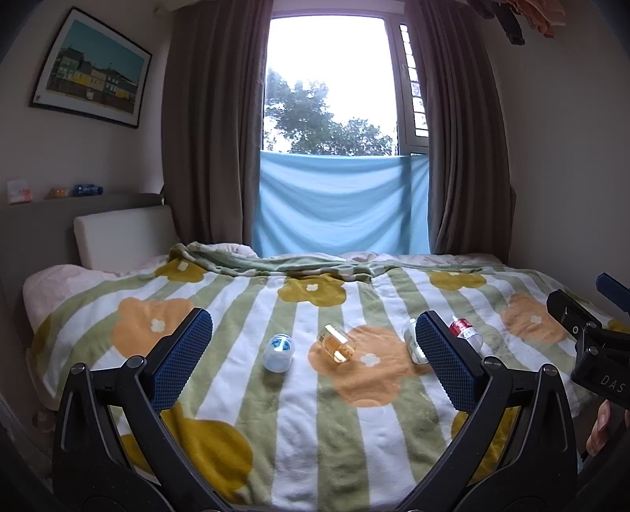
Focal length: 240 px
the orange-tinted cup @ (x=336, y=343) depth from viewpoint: 0.51 metres.
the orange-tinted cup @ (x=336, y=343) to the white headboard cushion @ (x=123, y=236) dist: 0.96 metres.
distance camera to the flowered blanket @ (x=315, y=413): 0.34 metres.
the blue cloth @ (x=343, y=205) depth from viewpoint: 1.41 metres.
